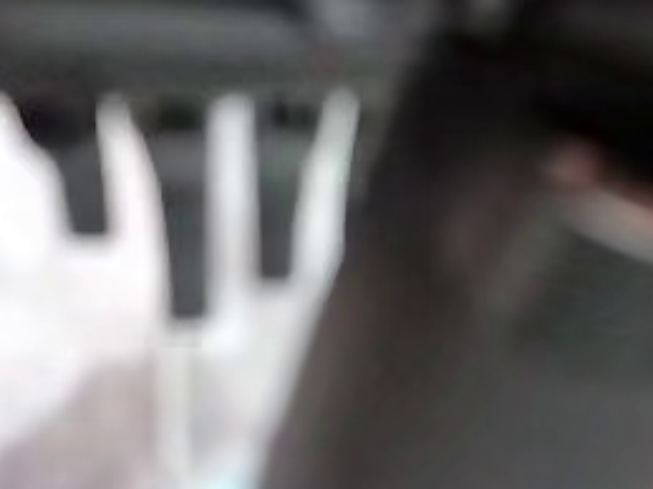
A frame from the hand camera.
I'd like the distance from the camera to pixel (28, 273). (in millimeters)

roughly 515 mm

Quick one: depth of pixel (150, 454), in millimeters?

roughly 517 mm

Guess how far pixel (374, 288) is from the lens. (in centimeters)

roughly 6.5 cm

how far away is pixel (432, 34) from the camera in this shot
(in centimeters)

roughly 6.5 cm

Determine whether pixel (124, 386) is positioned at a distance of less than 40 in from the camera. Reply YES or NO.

YES

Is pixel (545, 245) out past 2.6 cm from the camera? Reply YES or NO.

YES

